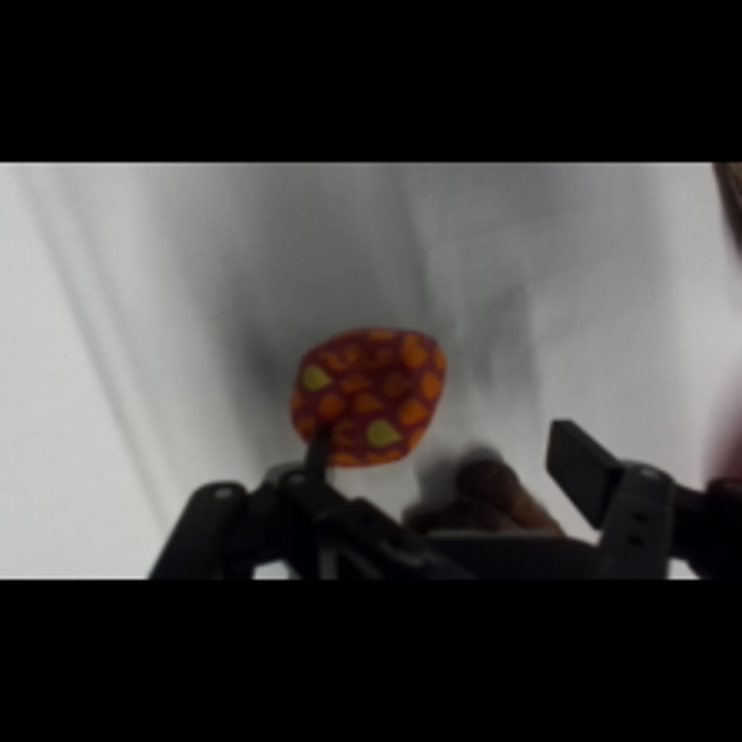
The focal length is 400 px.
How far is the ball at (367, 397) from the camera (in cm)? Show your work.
Real size ≈ 5.9 cm
Opposite edges: (293, 397), (438, 397)
Size in the image = 438 − 293 = 145 px
Distance from the camera = focal length × real size ÷ size in the image = 400 × 5.9 ÷ 145 = 16.3 cm
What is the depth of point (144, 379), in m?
0.196
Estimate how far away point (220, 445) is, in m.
0.204
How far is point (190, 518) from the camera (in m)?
0.092
